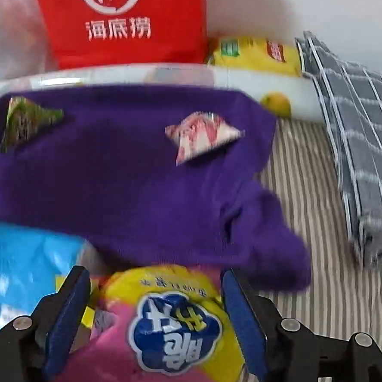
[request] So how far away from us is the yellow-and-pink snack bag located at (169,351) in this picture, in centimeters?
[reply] Approximately 8.6 cm.
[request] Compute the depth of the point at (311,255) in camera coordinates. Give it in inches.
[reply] Approximately 8.1 in.
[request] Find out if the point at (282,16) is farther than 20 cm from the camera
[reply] Yes.
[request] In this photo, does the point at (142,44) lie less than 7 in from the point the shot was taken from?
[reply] No.
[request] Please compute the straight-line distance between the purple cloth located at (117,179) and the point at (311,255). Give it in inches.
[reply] Approximately 7.4 in.
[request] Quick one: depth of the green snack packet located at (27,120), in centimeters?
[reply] Approximately 26.1 cm.
